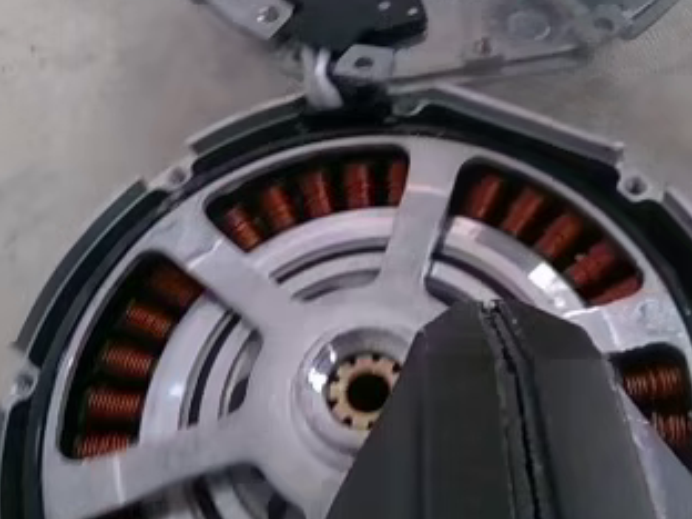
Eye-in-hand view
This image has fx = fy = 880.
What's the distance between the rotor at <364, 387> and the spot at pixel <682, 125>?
About 7.4 centimetres.
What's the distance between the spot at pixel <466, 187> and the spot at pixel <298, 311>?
About 3.0 centimetres.
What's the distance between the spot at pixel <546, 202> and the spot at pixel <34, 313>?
About 6.9 centimetres.
